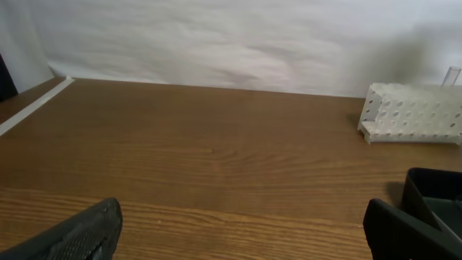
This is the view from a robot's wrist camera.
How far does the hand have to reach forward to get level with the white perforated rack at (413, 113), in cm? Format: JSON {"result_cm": 33.2}
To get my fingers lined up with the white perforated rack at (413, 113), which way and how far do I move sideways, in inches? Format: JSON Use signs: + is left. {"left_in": -10.7}
